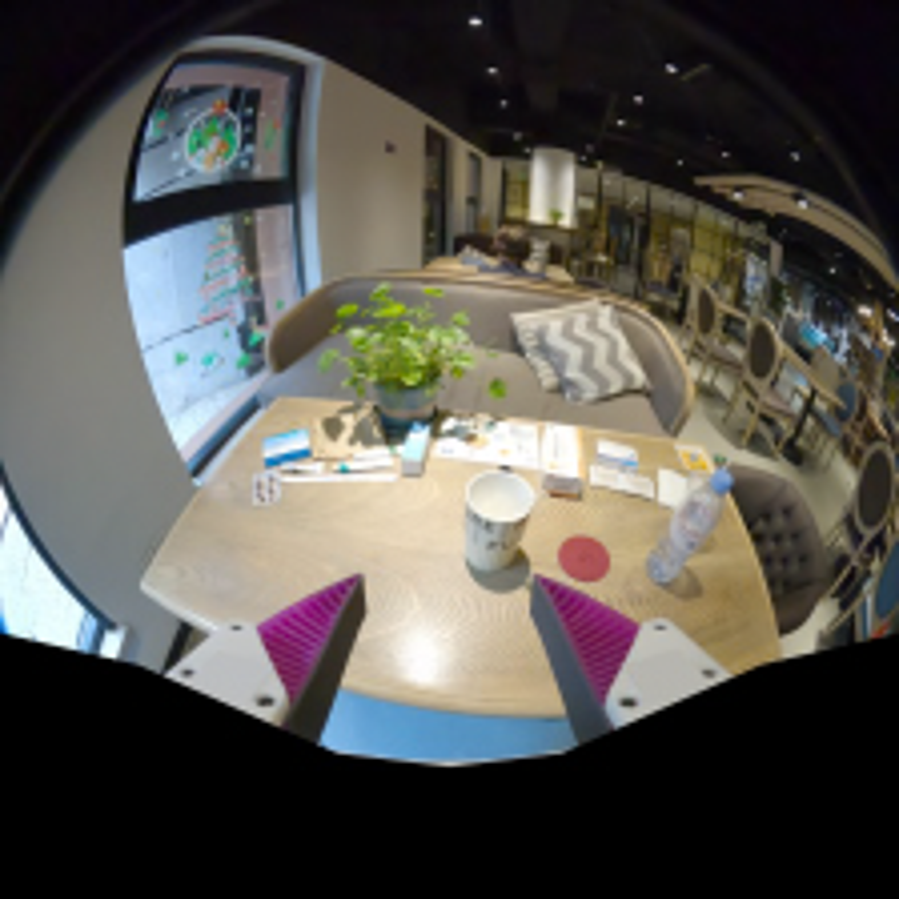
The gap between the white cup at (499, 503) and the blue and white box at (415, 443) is 16.7cm.
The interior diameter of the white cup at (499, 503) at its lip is 8.5cm.
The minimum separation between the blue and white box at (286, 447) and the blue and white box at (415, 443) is 19.6cm.
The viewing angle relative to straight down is 51 degrees.
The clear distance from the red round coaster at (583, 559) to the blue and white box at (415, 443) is 28.0cm.
